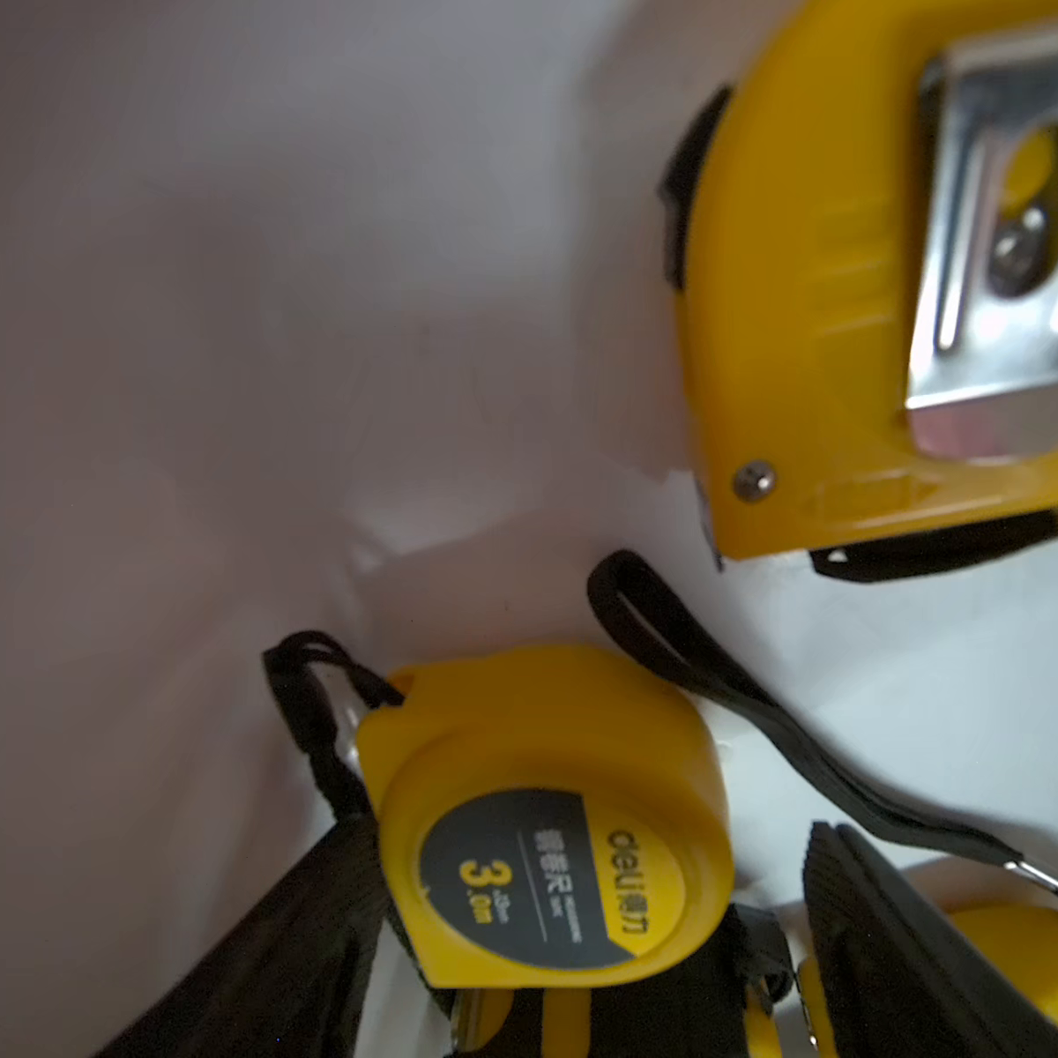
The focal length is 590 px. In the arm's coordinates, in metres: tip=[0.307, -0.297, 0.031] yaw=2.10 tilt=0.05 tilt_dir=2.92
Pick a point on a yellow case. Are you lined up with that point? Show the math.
Yellow case: at (806, 233)
Where the gripper would land: (602, 855)
Error right in the image ≈ 0.019 m
Error up in the image ≈ 0.085 m
Image right, in the arm's axes = (cos(yaw), sin(yaw)) = (cos(2.10), sin(2.10)) = (-0.505, 0.863)
Image up, in the arm's axes = (-sin(yaw), cos(yaw)) = (-0.863, -0.505)
Move = error right × image right + error up × image up = 0.019 × (-0.505, 0.863) + 0.085 × (-0.863, -0.505) = (-0.083, -0.027) m
Target = tip + move = (0.307, -0.297) + (-0.083, -0.027) = (0.224, -0.324) m
Length of the move = √((-0.083)² + (-0.027)²) = 0.087 m
Lined up (within 0.02 m)? 0.087 ≥ 0.02, so no
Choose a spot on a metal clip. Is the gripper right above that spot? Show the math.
Metal clip: at (1006, 343)
Where the gripper would land: (602, 855)
Error right in the image ≈ 0.038 m
Error up in the image ≈ 0.076 m
Image right, in the arm's axes = (cos(yaw), sin(yaw)) = (cos(2.10), sin(2.10)) = (-0.505, 0.863)
Image up, in the arm's axes = (-sin(yaw), cos(yaw)) = (-0.863, -0.505)
Move = error right × image right + error up × image up = 0.038 × (-0.505, 0.863) + 0.076 × (-0.863, -0.505) = (-0.085, -0.006) m
Target = tip + move = (0.307, -0.297) + (-0.085, -0.006) = (0.222, -0.303) m
Length of the move = √((-0.085)² + (-0.006)²) = 0.085 m
Lined up (within 0.02 m)? 0.085 ≥ 0.02, so no
